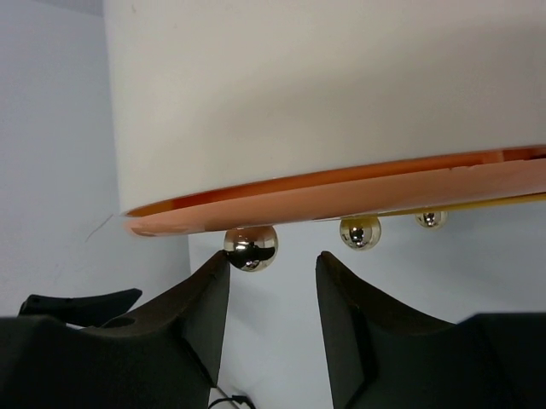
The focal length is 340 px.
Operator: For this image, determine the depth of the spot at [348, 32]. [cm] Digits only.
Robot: 7.1
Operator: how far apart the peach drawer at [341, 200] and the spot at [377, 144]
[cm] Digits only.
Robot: 1.6
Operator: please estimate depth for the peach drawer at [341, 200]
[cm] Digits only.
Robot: 8.0
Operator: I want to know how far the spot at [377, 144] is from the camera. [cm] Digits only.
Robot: 7.0
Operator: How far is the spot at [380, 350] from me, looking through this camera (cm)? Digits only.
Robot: 6.0
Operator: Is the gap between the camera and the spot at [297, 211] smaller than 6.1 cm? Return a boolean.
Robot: false
